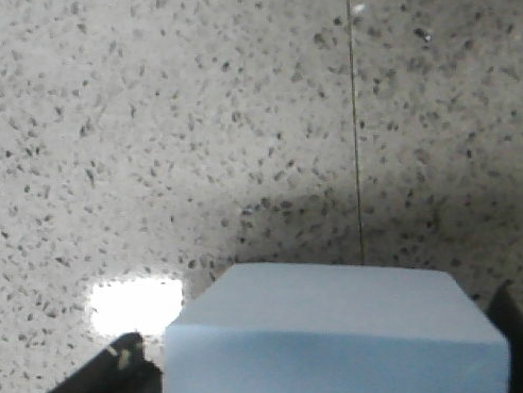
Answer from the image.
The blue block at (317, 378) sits 0.026 m from the gripper's fingertips.
